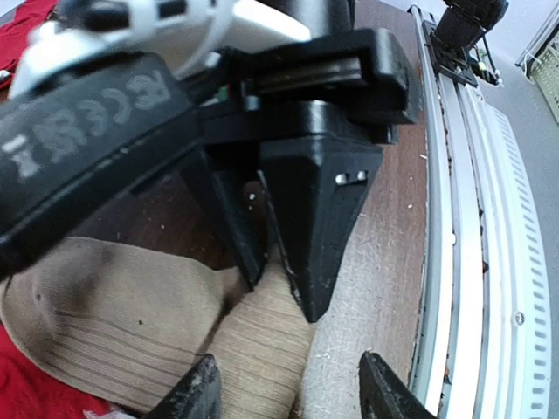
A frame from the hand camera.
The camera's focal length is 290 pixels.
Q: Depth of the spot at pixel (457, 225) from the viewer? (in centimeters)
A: 19 centimeters
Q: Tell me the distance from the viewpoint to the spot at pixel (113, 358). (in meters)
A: 0.11 meters
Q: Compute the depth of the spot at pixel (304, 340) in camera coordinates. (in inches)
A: 4 inches
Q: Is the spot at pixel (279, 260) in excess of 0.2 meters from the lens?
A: No
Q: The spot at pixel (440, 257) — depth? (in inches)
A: 7 inches
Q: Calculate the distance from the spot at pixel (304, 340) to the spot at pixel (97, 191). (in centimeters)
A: 10 centimeters
